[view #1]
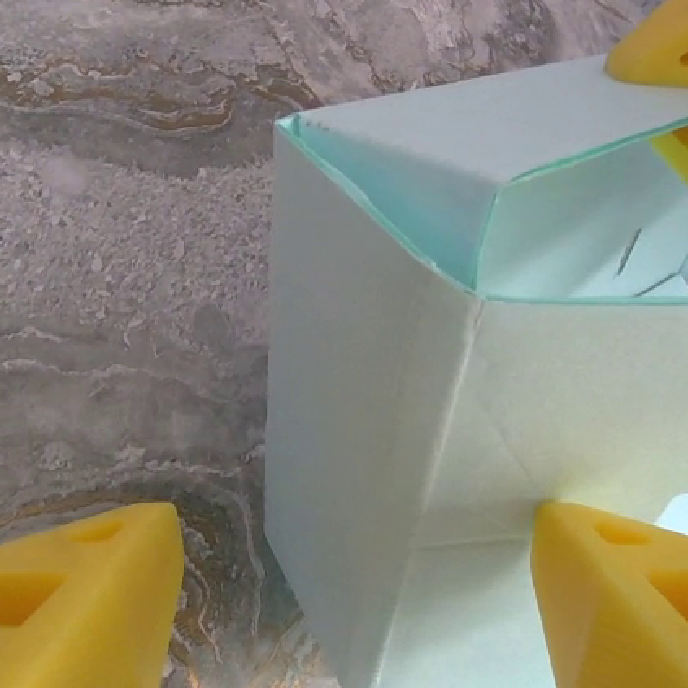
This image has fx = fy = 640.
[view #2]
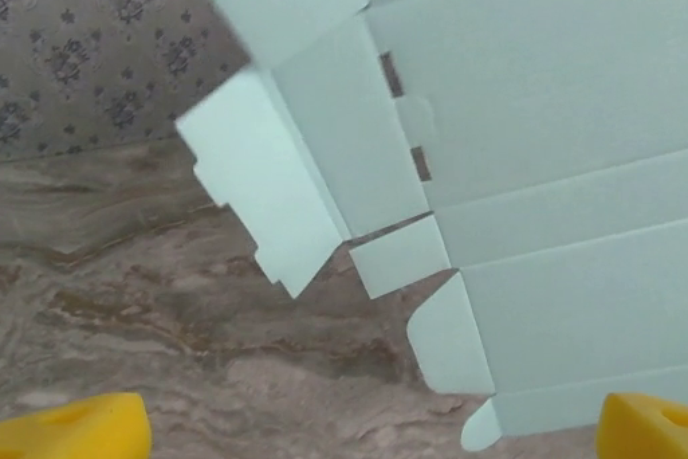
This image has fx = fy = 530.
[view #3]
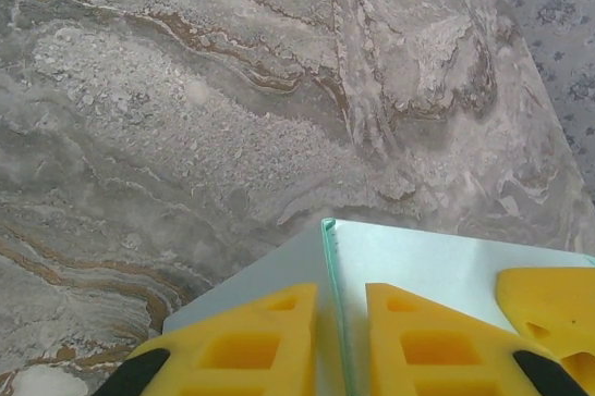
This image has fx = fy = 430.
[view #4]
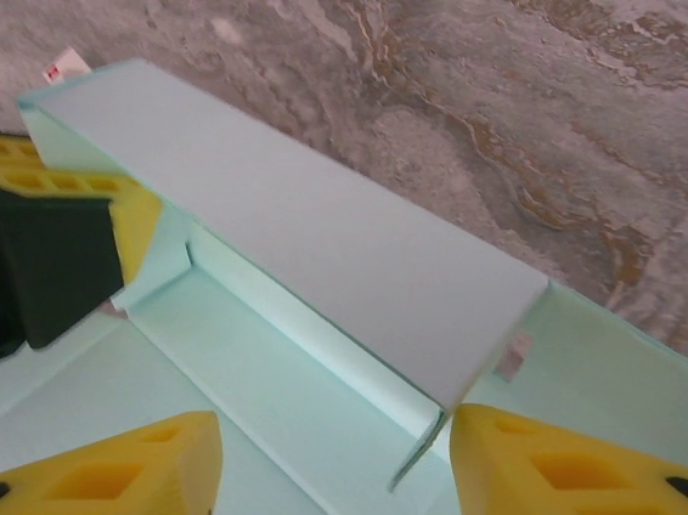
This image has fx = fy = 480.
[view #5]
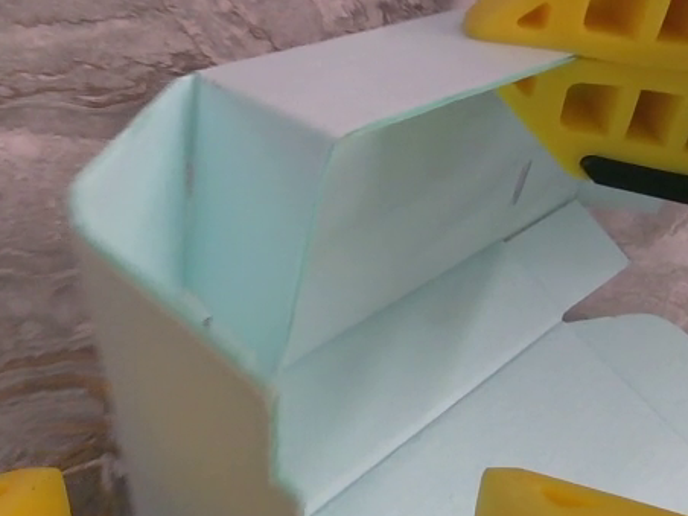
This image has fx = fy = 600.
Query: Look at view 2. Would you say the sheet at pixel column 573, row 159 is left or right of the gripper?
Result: Right.
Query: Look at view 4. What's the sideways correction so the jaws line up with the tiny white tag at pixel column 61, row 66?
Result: Left by 20.4 cm.
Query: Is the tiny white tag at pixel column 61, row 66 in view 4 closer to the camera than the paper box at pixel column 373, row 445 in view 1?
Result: No.
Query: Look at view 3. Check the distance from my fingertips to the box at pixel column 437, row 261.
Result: 4.1 cm.
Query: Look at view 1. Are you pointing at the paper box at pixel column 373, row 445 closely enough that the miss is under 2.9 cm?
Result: Yes.
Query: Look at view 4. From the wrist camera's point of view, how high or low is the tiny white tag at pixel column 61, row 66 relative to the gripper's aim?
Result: Up by 4.6 cm.
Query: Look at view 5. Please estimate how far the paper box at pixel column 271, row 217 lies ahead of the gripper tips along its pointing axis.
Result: 2.7 cm.
